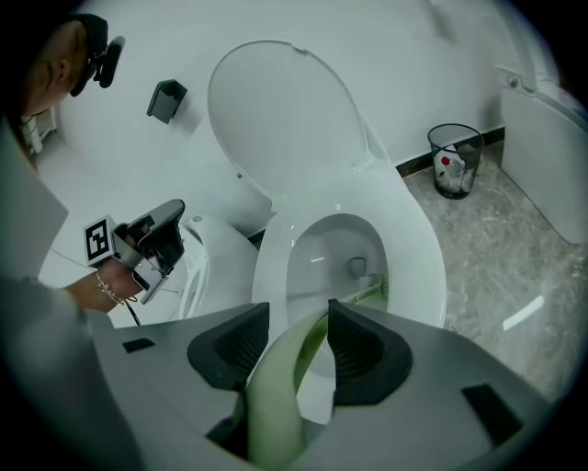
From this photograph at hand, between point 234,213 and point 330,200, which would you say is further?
point 234,213

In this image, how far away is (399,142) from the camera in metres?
0.486

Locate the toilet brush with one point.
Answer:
(276, 396)

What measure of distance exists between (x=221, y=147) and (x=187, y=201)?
81.1 cm

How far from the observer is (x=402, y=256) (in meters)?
0.166

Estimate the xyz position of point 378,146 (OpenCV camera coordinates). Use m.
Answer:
(0.200, -0.211, 0.267)

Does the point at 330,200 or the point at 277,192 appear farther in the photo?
the point at 277,192

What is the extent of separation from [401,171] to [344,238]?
572 mm

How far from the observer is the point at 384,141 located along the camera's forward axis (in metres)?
0.499

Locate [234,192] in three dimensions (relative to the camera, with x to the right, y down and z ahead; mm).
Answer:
(-380, -270, 818)

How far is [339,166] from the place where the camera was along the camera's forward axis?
316 mm

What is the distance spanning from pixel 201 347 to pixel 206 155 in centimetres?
85.6

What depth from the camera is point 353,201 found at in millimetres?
273

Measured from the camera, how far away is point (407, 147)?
0.496 m

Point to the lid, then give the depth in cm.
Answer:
[286, 119], 27.0 cm

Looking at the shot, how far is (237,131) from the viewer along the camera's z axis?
0.992 feet

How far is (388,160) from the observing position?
27.8 centimetres

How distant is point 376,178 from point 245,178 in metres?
0.355

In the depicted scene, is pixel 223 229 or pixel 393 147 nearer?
pixel 393 147

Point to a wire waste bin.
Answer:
(456, 161)
